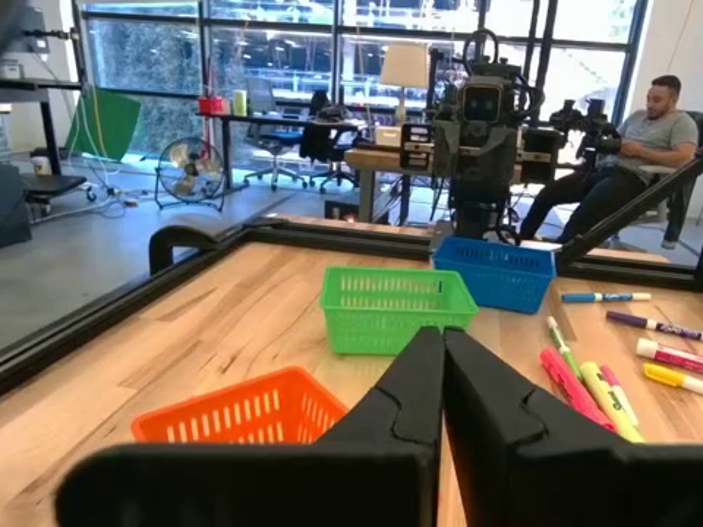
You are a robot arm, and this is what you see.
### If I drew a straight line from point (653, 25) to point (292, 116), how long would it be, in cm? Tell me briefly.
Point (653, 25) and point (292, 116) sit about 308.9 cm from each other.

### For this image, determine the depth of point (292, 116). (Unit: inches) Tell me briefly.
In camera coordinates, point (292, 116) has a depth of 169.8 in.

